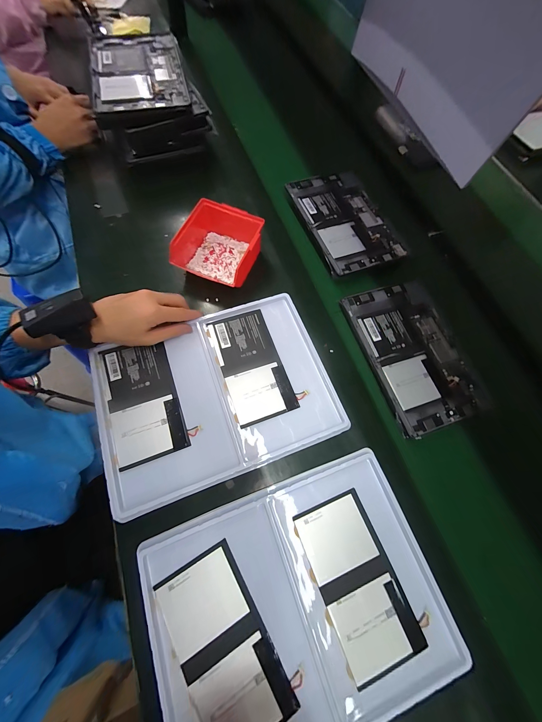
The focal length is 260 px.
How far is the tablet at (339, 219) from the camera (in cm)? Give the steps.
Endpoints: (319, 176), (372, 267)
Actual size ≈ 21.3 cm
Apparent size = √((372 − 319)² + (267 − 176)²) = 105 px
Distance from the camera = focal length × actual size ÷ apparent size = 260 × 21.3 ÷ 105 = 52.7 cm
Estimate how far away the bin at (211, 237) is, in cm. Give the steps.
Endpoints: (180, 227), (257, 258)
Actual size ≈ 14.5 cm
Apparent size = √((257 − 180)² + (258 − 227)²) = 83 px
Distance from the camera = focal length × actual size ÷ apparent size = 260 × 14.5 ÷ 83 = 45.4 cm
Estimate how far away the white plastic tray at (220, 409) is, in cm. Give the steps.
Endpoints: (100, 440), (317, 352)
Actual size ≈ 34.2 cm
Apparent size = √((317 − 100)² + (440 − 352)²) = 234 px
Distance from the camera = focal length × actual size ÷ apparent size = 260 × 34.2 ÷ 234 = 38.0 cm
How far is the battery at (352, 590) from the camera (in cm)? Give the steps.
Endpoints: (316, 506), (394, 670)
Actual size ≈ 21.7 cm
Apparent size = √((394 − 316)² + (670 − 506)²) = 182 px
Distance from the camera = focal length × actual size ÷ apparent size = 260 × 21.7 ÷ 182 = 31.0 cm
